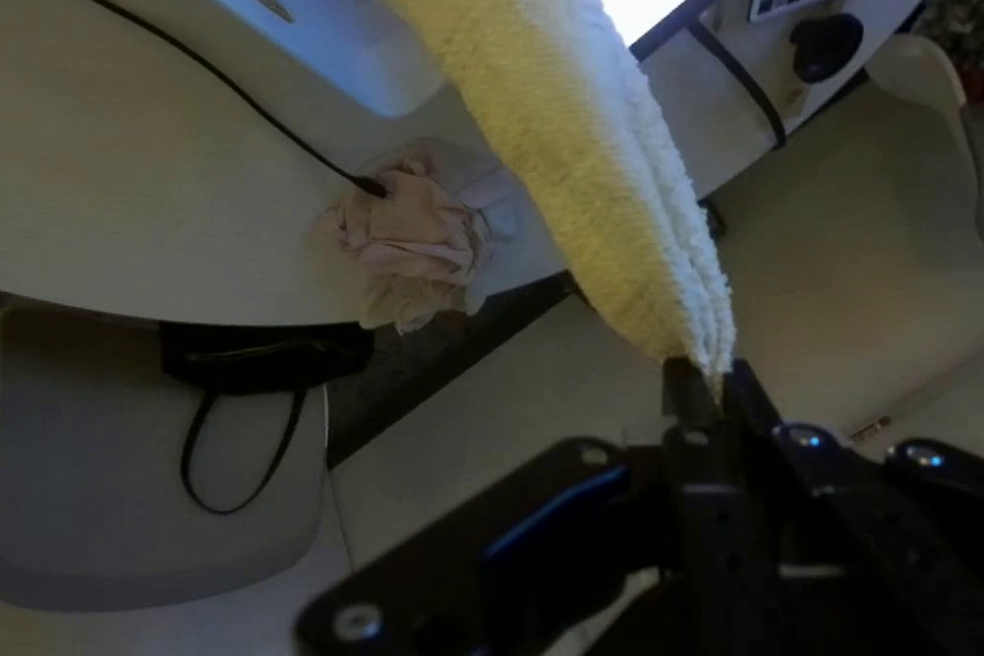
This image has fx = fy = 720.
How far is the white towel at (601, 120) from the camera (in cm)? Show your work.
Physical size: about 3.3 cm
Edge pixels: (520, 178), (649, 87)
Size in pixels = sqrt((649 - 520)^2 + (178 - 87)^2) = 158 px
Distance from the camera = focal length * physical size / size in pixels = 720 * 3.3 / 158 = 15.0 cm
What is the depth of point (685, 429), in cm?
13.0
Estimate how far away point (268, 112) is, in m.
0.719
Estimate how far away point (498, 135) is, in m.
0.154
